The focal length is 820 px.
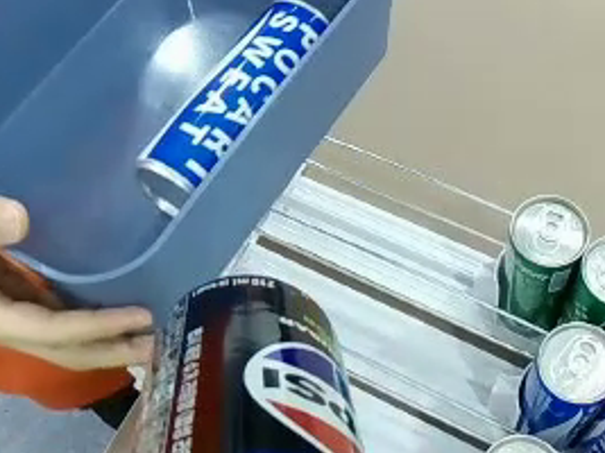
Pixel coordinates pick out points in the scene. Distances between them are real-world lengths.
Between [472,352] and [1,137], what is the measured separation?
14.99 inches

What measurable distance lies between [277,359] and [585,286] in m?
0.386

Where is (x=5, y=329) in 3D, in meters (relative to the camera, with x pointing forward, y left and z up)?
(0.358, 0.137, -0.047)

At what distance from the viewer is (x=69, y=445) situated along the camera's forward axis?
1548mm

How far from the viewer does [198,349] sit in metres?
0.161

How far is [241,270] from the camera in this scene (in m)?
0.674

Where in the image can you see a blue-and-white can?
[236, 103]

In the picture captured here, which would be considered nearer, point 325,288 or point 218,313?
point 218,313

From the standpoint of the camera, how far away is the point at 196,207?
1.219ft

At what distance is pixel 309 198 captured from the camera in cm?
70.2

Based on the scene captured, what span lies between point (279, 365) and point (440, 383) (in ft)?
1.578

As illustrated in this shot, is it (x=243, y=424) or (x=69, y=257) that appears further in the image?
(x=69, y=257)

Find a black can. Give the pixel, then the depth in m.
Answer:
[248, 436], 0.127 m

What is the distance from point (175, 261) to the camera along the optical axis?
1.250ft

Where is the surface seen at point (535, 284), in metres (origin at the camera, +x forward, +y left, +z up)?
(0.529, -0.156, -0.038)

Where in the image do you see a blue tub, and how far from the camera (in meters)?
(91,96), 0.515 meters

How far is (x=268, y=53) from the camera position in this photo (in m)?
0.439

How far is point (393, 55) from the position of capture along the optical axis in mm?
780

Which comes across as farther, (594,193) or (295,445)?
(594,193)

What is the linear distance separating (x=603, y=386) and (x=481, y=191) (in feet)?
0.875
